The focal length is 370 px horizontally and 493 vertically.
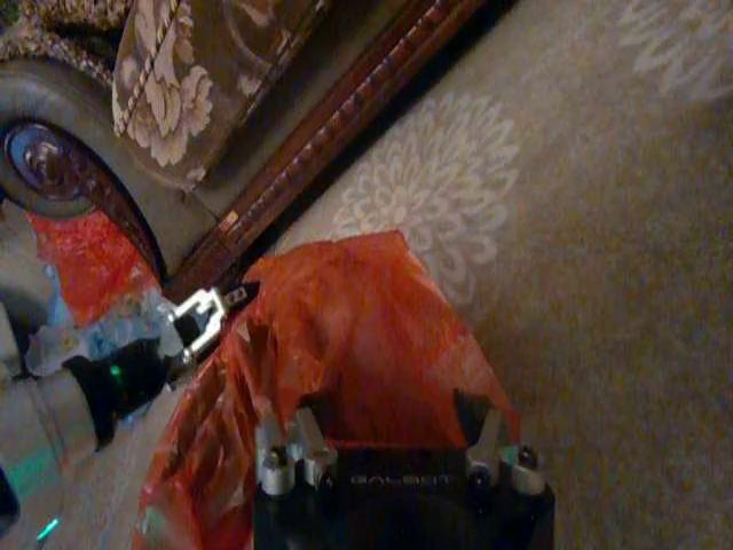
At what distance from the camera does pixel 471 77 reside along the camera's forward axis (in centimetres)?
72.6

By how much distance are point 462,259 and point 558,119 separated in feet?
0.674

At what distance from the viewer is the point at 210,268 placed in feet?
3.137

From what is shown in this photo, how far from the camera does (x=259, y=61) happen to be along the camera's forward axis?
0.606m

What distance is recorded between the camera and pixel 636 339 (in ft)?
1.205

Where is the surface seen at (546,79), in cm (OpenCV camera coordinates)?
(28.1, -24.1, 58.8)

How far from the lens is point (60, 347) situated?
113.2 centimetres

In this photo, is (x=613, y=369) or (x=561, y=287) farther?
(x=561, y=287)

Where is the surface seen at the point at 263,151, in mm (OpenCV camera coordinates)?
(-228, -210, 801)

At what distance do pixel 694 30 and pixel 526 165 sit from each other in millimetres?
216

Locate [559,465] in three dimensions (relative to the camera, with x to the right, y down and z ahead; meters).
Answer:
(0.189, 0.138, 0.369)

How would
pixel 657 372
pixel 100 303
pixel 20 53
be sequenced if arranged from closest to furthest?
pixel 657 372
pixel 20 53
pixel 100 303

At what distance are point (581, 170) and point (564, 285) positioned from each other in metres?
0.130

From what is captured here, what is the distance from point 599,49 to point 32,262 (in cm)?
245.7

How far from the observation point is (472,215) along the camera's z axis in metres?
0.582

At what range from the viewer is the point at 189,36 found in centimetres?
59.1

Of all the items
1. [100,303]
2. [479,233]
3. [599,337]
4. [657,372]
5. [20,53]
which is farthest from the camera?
[100,303]

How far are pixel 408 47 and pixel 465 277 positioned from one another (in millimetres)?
353

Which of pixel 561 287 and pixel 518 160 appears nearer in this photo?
pixel 561 287

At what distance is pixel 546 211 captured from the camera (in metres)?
0.493

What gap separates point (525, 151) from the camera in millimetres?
560

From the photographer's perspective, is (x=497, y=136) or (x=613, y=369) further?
(x=497, y=136)

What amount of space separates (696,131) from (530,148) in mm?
193
